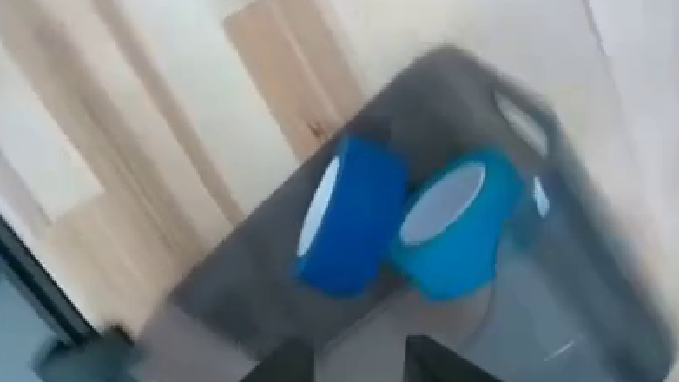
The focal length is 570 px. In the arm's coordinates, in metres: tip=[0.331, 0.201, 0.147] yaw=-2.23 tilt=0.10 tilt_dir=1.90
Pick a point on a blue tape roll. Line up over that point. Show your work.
Blue tape roll: pixel (355, 210)
Spot straight below the gripper: (354, 178)
Gap right in the picture ~ 0.000 m
Gap up in the picture ~ -0.011 m
Picture right, in the arm's axes = (cos(yaw), sin(yaw)) = (cos(-2.23), sin(-2.23)) = (-0.612, -0.790)
Picture up, in the arm's axes = (-sin(yaw), cos(yaw)) = (0.790, -0.612)
Move = gap right * picture right + gap up * picture up = 0.000 * (-0.612, -0.790) + (-0.011) * (0.790, -0.612) = (-0.009, 0.007) m
New position = tip + move = (0.331, 0.201) + (-0.009, 0.007) = (0.322, 0.208) m
Length of the move = sqrt((-0.009)**2 + 0.007**2) = 0.011 m
Lined up before moving (within 0.02 m)? 0.011 < 0.02, so yes
